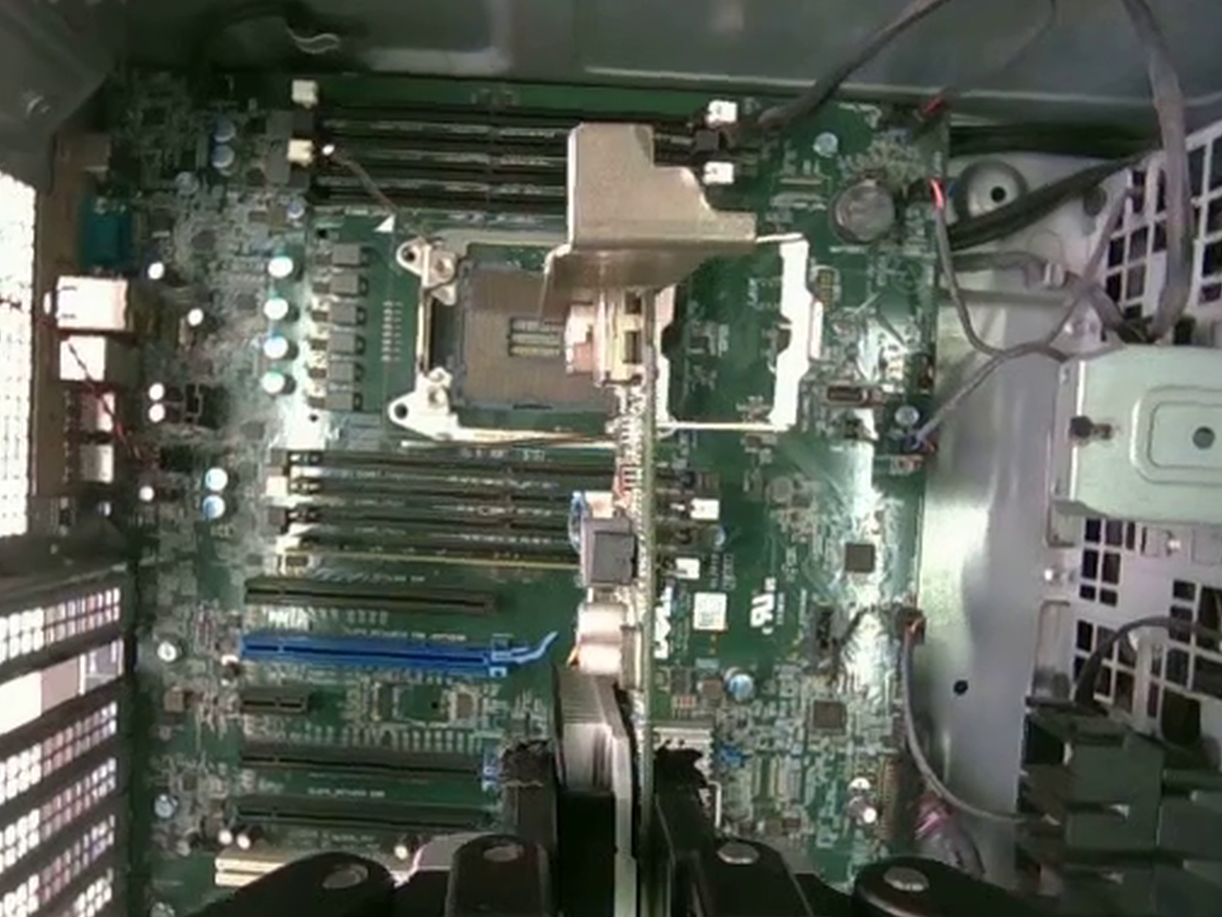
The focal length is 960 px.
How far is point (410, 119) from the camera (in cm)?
33.7
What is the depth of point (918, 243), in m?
0.34
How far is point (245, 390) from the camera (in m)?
0.35
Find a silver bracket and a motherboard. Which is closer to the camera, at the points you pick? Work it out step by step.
Silver bracket: at (1169, 434), depth ≈ 26.3 cm
Motherboard: at (531, 385), depth ≈ 34.2 cm
Comparison: 26.3 < 34.2
Closer to the camera: silver bracket
